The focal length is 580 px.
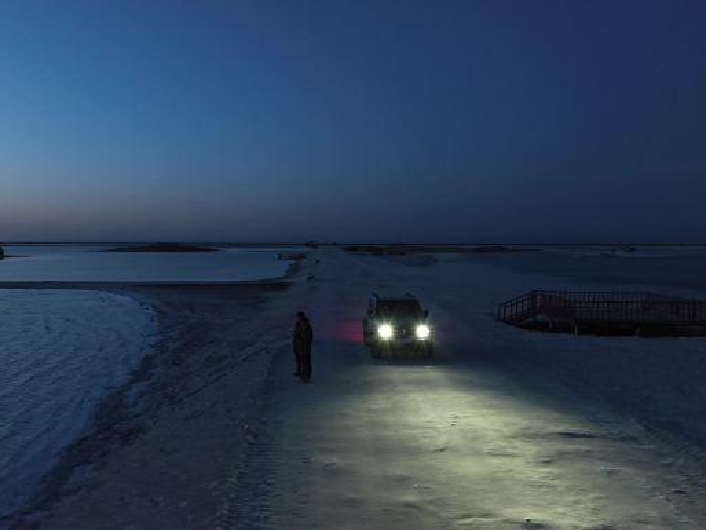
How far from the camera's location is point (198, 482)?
32.1 ft

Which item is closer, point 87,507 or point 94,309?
point 87,507

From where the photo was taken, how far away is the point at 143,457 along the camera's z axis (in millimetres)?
11881

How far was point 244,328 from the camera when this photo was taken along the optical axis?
103 ft

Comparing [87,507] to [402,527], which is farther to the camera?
[87,507]

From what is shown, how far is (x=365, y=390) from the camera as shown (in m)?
15.6

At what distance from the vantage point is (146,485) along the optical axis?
1013cm

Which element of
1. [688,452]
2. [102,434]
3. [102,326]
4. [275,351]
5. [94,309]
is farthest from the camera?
[94,309]

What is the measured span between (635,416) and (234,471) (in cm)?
979

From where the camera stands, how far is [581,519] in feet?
26.5

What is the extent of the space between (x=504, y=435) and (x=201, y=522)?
6.37m

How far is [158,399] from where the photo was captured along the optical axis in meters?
17.3

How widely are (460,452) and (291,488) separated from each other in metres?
3.40

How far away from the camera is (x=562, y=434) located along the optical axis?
1210 cm

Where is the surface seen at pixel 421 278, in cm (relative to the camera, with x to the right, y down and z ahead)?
(825, 170, 7123)

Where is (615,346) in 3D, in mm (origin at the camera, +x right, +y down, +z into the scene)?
(11448, 3564, 26314)

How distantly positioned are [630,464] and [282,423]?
6.67 meters

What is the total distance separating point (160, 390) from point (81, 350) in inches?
382

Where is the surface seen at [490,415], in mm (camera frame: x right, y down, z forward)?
(3102, 3412, 13442)

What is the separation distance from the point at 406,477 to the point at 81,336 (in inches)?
1006

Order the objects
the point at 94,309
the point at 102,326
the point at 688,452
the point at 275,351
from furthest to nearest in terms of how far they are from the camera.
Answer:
the point at 94,309, the point at 102,326, the point at 275,351, the point at 688,452

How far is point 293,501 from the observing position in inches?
334

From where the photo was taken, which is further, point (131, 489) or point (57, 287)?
point (57, 287)
